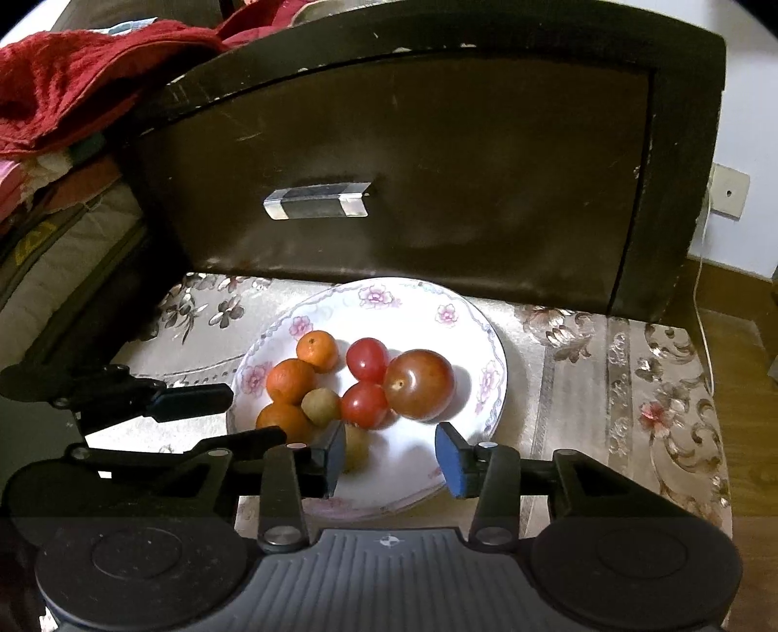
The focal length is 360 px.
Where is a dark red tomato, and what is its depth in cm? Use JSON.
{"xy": [363, 404], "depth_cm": 20.9}
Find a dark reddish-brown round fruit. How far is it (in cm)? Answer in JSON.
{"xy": [419, 382], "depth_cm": 19.6}
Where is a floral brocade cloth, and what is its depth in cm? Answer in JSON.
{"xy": [611, 389], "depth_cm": 20.7}
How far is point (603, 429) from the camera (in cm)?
19.1
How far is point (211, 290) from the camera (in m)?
0.367
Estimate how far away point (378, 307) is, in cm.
27.7
